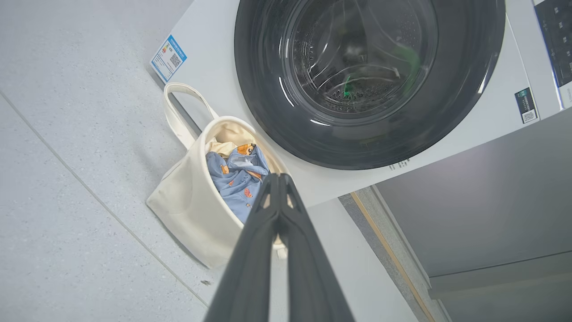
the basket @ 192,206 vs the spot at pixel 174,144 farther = the spot at pixel 174,144
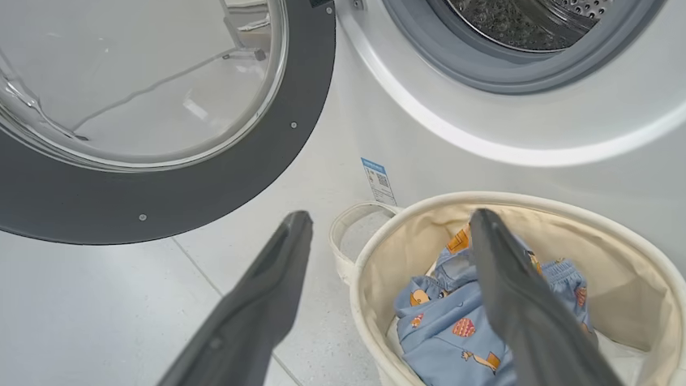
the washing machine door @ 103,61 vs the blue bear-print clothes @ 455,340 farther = the washing machine door
